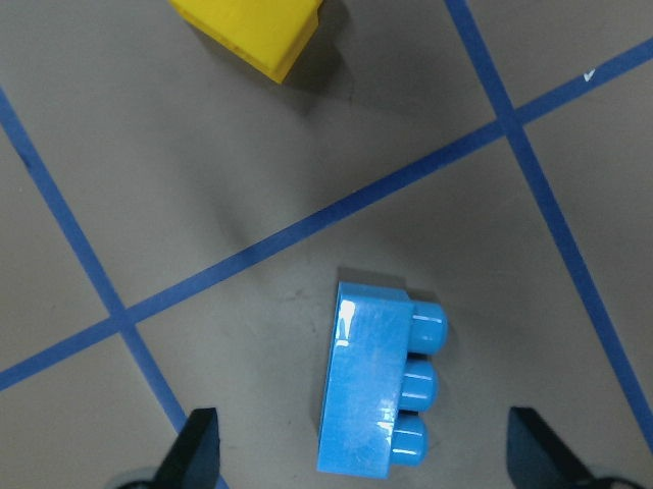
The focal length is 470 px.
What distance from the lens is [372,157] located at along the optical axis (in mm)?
253

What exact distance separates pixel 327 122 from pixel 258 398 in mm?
160

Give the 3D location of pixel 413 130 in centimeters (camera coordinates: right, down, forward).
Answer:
(4.5, -6.1, 25.1)

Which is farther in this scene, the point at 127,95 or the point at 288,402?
the point at 288,402

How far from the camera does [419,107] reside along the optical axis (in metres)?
0.25

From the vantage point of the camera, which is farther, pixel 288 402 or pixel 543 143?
pixel 288 402

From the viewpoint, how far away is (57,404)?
27.2 centimetres

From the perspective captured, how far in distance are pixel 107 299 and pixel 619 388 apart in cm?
29.3

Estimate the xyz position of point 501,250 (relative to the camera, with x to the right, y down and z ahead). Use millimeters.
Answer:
(94, 2, 258)

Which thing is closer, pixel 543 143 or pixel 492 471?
pixel 543 143

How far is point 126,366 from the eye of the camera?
26.9cm

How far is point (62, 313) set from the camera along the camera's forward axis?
26.4cm

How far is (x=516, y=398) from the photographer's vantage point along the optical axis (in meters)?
0.27

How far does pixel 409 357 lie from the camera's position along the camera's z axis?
0.26m

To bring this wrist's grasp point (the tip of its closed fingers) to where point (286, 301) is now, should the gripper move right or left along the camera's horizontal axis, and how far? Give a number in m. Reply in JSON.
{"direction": "left", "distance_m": 0.036}

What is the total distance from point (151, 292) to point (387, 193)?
0.14m

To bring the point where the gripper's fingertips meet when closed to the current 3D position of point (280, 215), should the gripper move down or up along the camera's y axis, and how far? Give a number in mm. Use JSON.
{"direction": "up", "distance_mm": 74}

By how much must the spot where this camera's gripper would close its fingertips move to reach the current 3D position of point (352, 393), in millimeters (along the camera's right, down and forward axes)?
(-1, 17, 78)

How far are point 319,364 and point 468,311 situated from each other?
8.9 cm

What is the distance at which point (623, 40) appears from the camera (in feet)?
0.80

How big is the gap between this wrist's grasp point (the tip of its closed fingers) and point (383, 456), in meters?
0.10

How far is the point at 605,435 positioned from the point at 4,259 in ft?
1.16

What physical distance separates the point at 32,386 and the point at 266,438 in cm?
13.8

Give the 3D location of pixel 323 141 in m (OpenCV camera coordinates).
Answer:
(-0.003, -0.056, 0.252)

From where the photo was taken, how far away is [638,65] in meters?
0.25
